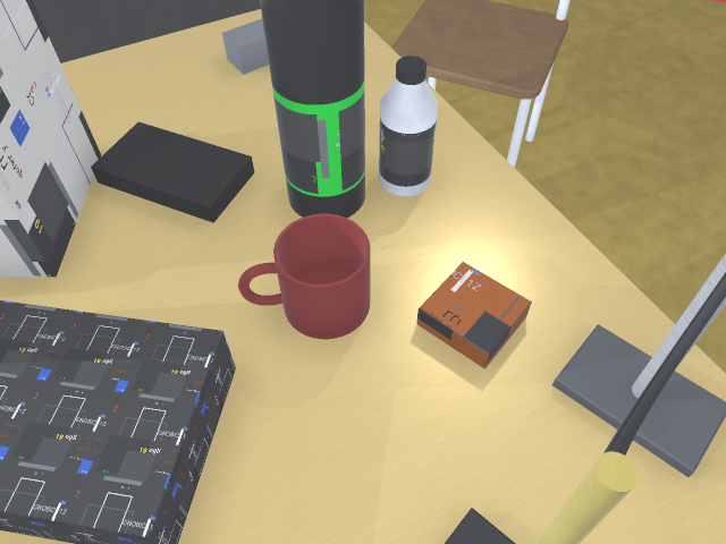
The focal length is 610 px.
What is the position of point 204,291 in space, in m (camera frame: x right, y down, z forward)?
(-0.159, 0.020, 0.617)

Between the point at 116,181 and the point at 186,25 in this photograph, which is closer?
the point at 116,181

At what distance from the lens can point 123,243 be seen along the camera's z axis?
65.8cm

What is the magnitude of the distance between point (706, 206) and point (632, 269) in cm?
39.9

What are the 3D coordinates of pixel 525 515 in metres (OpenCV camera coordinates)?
(0.127, 0.190, 0.480)

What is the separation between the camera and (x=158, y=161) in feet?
2.29

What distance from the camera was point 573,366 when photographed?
54.4 centimetres

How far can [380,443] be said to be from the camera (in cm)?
51.7

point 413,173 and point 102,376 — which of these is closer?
point 102,376

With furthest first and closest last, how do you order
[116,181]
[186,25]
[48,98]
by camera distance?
[186,25]
[116,181]
[48,98]

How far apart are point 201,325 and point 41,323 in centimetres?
13.7

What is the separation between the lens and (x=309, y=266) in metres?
0.62

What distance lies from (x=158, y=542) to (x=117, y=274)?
296mm

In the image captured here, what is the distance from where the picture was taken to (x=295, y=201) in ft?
2.19

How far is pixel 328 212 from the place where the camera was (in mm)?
662

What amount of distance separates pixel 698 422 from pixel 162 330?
0.45 meters

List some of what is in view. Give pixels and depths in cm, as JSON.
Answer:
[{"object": "mug", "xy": [318, 262], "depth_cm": 61.9}, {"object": "bottle", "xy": [407, 129], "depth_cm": 62.5}, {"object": "box", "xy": [175, 171], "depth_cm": 68.9}]

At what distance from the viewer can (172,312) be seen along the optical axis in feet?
1.98
